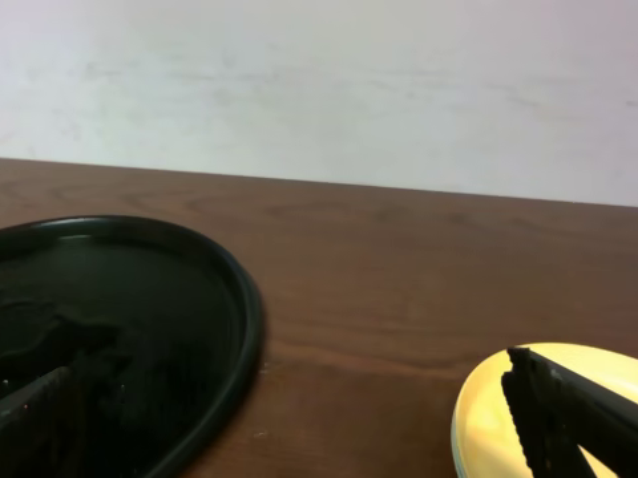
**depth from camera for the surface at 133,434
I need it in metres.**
0.262m

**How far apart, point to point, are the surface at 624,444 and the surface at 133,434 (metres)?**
0.270m

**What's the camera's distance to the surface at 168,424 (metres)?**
0.272m

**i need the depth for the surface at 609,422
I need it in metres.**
0.070m

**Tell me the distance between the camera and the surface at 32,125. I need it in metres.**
0.625m

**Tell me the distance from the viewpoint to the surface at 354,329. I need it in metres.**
0.365m

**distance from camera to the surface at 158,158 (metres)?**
0.630m

